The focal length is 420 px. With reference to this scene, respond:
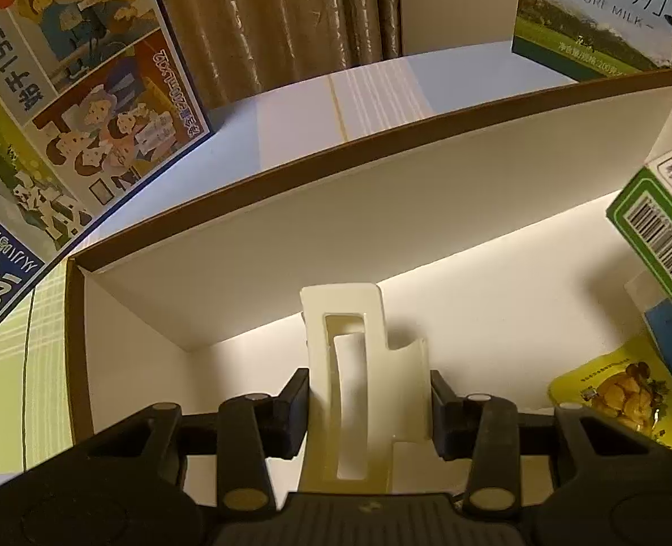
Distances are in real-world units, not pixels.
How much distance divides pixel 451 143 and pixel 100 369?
170mm

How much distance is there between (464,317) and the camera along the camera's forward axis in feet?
0.771

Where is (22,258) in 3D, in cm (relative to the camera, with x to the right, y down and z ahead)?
(-25.4, -1.2, 27.1)

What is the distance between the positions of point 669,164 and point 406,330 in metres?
0.164

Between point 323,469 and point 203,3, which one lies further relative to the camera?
point 203,3

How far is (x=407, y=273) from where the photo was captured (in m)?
0.252

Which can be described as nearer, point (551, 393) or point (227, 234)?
point (227, 234)

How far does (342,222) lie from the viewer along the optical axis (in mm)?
189

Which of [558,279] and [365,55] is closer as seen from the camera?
[558,279]

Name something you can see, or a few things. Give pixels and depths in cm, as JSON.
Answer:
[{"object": "yellow snack packet", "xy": [612, 393], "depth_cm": 18.3}, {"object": "open brown-rimmed box", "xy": [279, 172], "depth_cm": 15.6}]

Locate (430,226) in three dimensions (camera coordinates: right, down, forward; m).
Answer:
(0.049, -0.024, 0.216)

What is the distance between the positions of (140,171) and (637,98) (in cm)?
35.2

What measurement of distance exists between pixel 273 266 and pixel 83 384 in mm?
104

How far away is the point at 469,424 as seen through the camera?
0.326 feet

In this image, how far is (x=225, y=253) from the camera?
0.181 metres

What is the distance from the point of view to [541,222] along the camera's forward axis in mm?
256

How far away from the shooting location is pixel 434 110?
0.326 meters

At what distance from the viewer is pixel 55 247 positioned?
0.960ft
